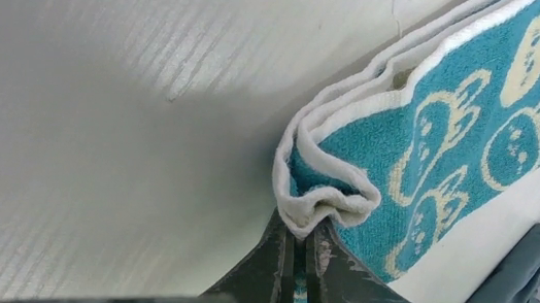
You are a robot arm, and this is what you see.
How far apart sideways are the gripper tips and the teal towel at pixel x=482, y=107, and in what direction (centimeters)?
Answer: 8.0 centimeters to the right
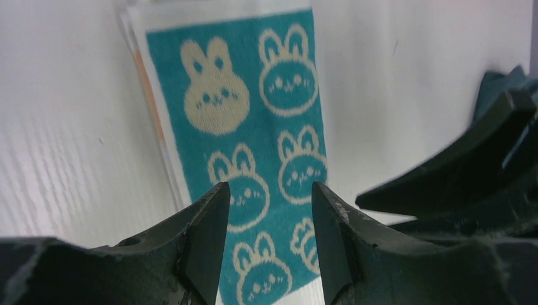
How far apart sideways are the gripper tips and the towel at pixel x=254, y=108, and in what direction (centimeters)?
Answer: 1.3 centimeters to the left
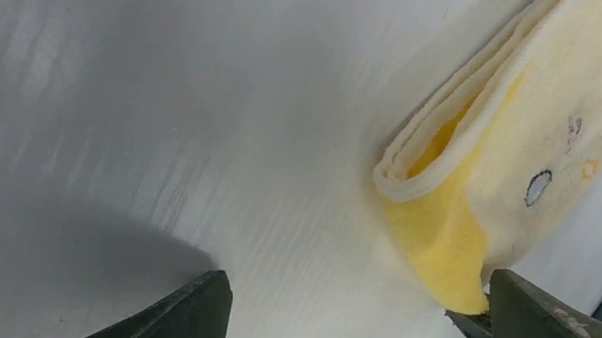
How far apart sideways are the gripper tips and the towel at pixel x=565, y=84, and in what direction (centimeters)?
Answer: 8.8 centimeters to the right
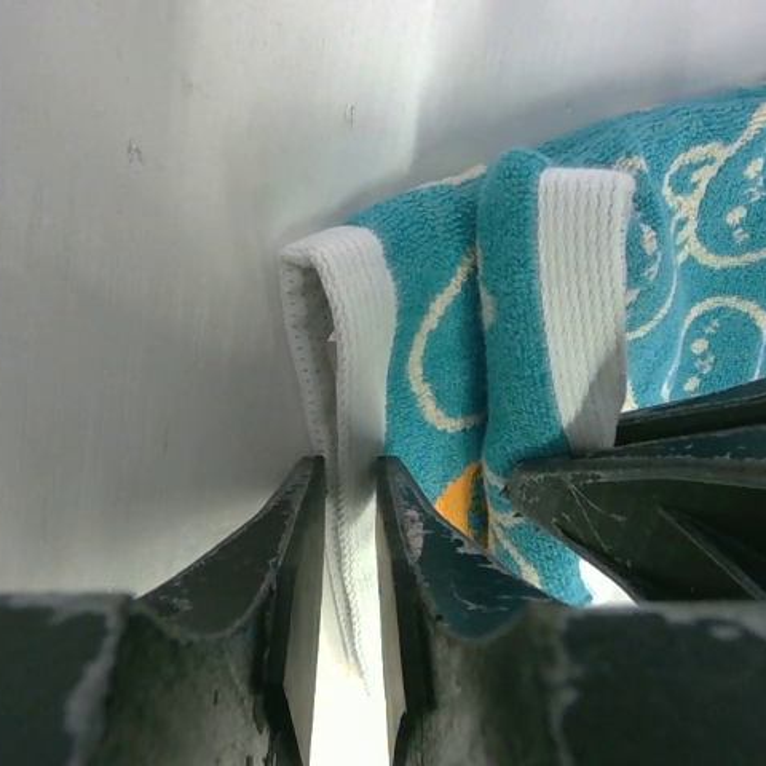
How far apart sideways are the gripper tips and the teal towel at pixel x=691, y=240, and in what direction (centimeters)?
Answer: 9.8 centimeters to the right
